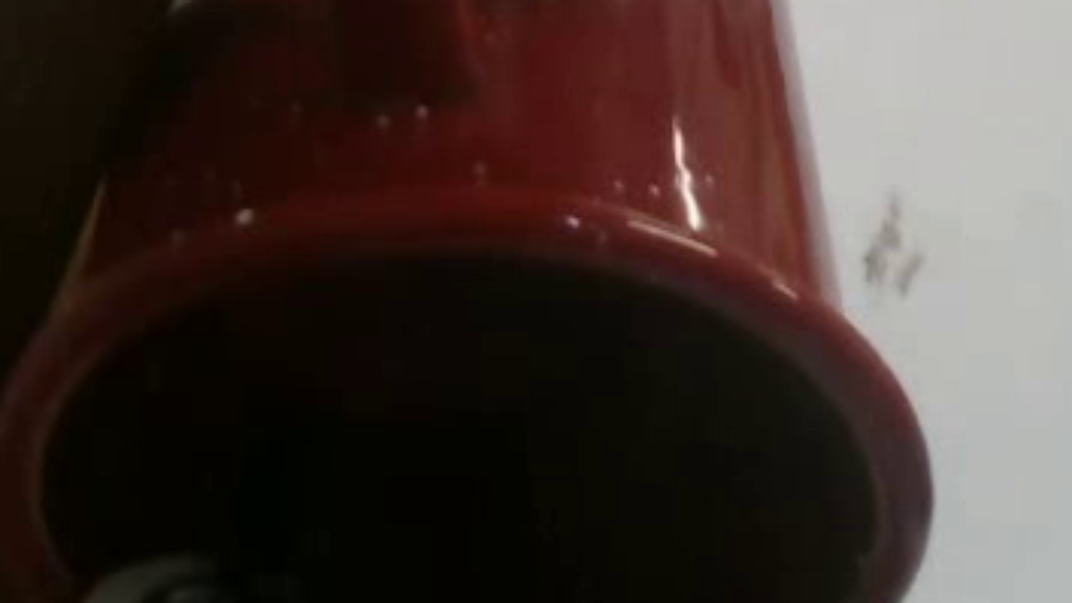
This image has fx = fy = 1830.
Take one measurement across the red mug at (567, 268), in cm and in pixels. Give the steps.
True size: about 8.5 cm
Endpoints: (156, 97), (911, 412)
Apparent size = sqrt((911 - 156)^2 + (412 - 97)^2) = 818 px
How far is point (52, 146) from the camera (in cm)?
21.1
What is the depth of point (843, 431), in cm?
18.7
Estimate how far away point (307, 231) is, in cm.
17.0
